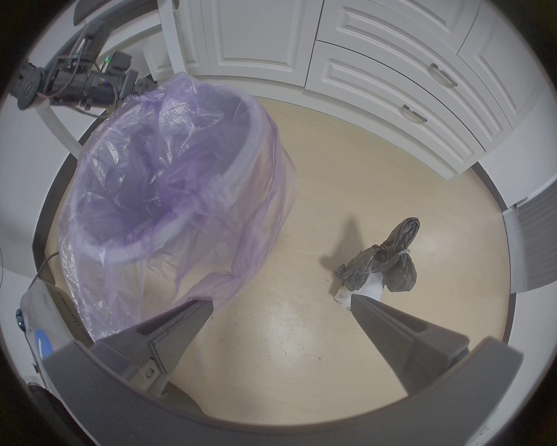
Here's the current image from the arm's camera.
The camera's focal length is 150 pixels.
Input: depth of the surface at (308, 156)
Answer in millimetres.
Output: 415 millimetres or so.
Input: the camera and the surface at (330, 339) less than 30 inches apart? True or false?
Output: true
